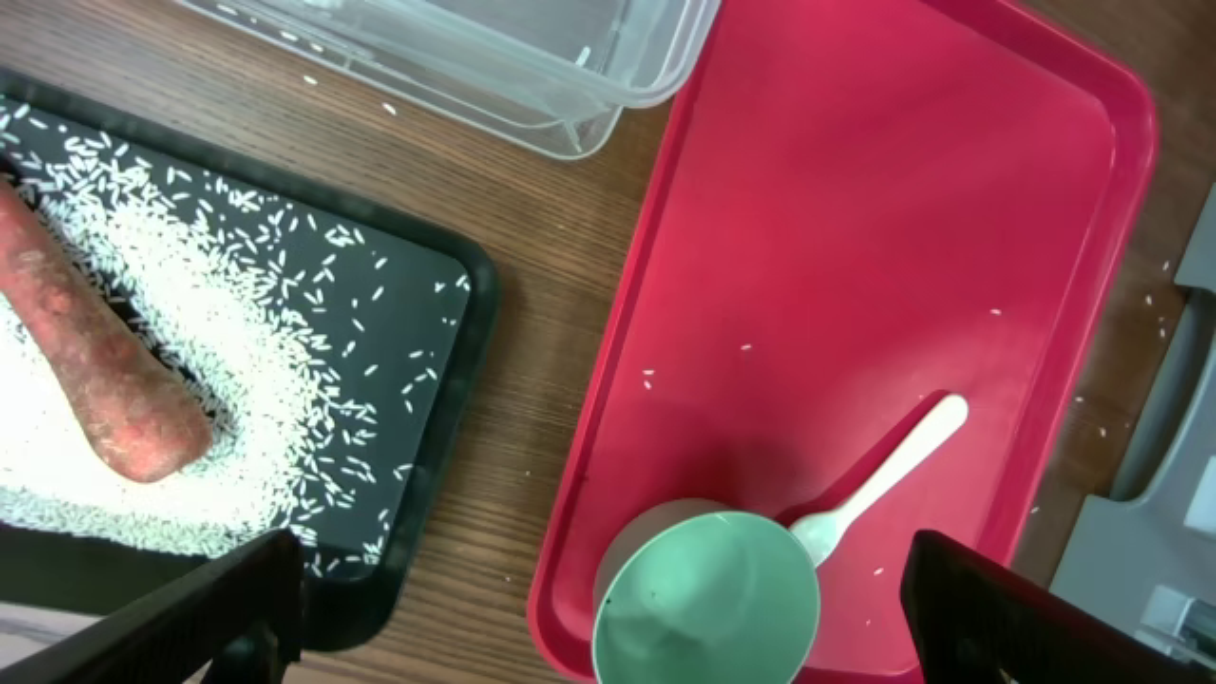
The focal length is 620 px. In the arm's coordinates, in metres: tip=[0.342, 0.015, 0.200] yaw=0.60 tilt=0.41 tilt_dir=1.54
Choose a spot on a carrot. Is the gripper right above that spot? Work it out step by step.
Carrot: at (145, 426)
Where the gripper would land: (497, 357)
Gap right in the image ~ -0.136 m
Gap up in the image ~ -0.018 m
Image right, in the arm's axes = (cos(yaw), sin(yaw)) = (cos(0.60), sin(0.60)) = (0.825, 0.565)
Image up, in the arm's axes = (-sin(yaw), cos(yaw)) = (-0.565, 0.825)
Move = gap right * image right + gap up * image up = -0.136 * (0.825, 0.565) + (-0.018) * (-0.565, 0.825) = (-0.102, -0.092) m
Goal = tip + move = (0.342, 0.015) + (-0.102, -0.092) = (0.240, -0.077) m
Distance to move = sqrt((-0.102)**2 + (-0.092)**2) = 0.137 m
Lined up (within 0.02 m)? 0.137 >= 0.02, so no
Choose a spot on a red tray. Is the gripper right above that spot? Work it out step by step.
Red tray: at (905, 170)
Where the gripper would land: (497, 357)
Gap right in the image ~ 0.223 m
Gap up in the image ~ 0.101 m
Image right, in the arm's axes = (cos(yaw), sin(yaw)) = (cos(0.60), sin(0.60)) = (0.825, 0.565)
Image up, in the arm's axes = (-sin(yaw), cos(yaw)) = (-0.565, 0.825)
Move = gap right * image right + gap up * image up = 0.223 * (0.825, 0.565) + 0.101 * (-0.565, 0.825) = (0.127, 0.209) m
Goal = tip + move = (0.342, 0.015) + (0.127, 0.209) = (0.469, 0.224) m
Distance to move = sqrt(0.127**2 + 0.209**2) = 0.245 m
Lined up (within 0.02 m)? 0.245 >= 0.02, so no
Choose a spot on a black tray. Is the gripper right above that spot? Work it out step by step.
Black tray: at (65, 572)
Where the gripper would land: (497, 357)
Gap right in the image ~ -0.177 m
Gap up in the image ~ -0.082 m
Image right, in the arm's axes = (cos(yaw), sin(yaw)) = (cos(0.60), sin(0.60)) = (0.825, 0.565)
Image up, in the arm's axes = (-sin(yaw), cos(yaw)) = (-0.565, 0.825)
Move = gap right * image right + gap up * image up = -0.177 * (0.825, 0.565) + (-0.082) * (-0.565, 0.825) = (-0.100, -0.168) m
Goal = tip + move = (0.342, 0.015) + (-0.100, -0.168) = (0.242, -0.153) m
Distance to move = sqrt((-0.100)**2 + (-0.168)**2) = 0.196 m
Lined up (within 0.02 m)? 0.196 >= 0.02, so no
